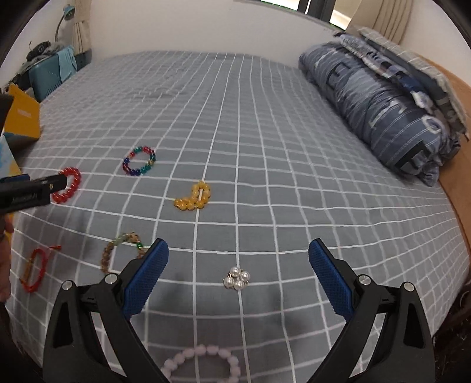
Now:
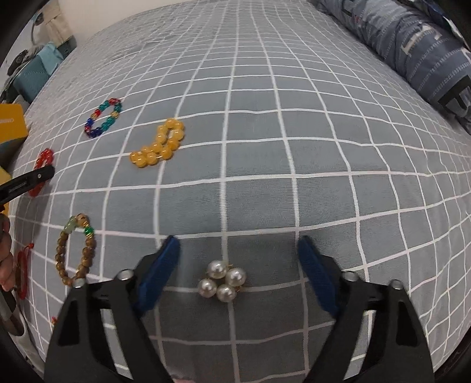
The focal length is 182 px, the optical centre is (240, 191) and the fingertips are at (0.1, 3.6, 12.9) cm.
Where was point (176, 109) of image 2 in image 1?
[203, 174]
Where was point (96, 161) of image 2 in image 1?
[141, 196]
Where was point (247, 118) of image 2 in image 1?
[248, 189]
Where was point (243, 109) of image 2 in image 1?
[245, 182]
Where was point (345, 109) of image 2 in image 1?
[309, 185]
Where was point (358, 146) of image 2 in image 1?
[314, 210]
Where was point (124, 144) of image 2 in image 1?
[165, 191]
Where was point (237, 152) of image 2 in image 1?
[243, 210]
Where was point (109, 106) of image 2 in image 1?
[142, 152]
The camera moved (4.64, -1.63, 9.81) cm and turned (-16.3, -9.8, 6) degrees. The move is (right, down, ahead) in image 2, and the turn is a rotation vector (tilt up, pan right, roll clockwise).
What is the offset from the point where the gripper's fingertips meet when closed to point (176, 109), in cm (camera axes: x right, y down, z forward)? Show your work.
In image 1: (203, 174)
Lens distortion: too large to triangulate
Depth ≈ 16.3 cm
Right of the camera ≈ -6.5 cm
Down from the camera ≈ -8.4 cm
From the fingertips = (right, down, depth) − fingertips = (-6.5, -8.4, 16.3) − (0.1, 3.6, 12.9) = (-6.6, -12.0, 3.4) cm
Between the fingers? no
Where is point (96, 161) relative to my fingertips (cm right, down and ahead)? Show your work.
In image 1: (141, 196)
Lens distortion: too large to triangulate
Depth ≈ 13.9 cm
Right of the camera ≈ -14.6 cm
Down from the camera ≈ -3.1 cm
From the fingertips = (right, down, depth) − fingertips = (-14.6, -3.1, 13.9) − (0.1, 3.6, 12.9) = (-14.7, -6.7, 1.0) cm
Between the fingers? no
